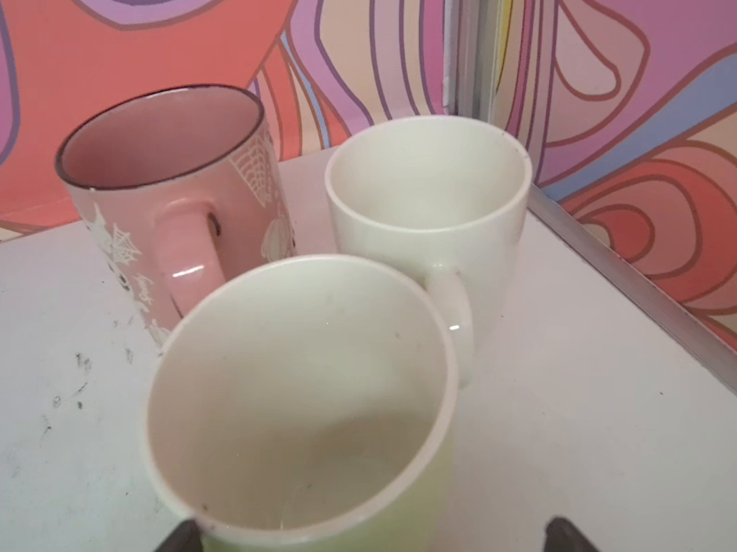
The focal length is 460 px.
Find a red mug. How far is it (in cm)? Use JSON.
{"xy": [182, 208], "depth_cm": 17.0}
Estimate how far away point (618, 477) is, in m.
0.195
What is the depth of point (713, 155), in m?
0.263
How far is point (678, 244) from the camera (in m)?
0.301
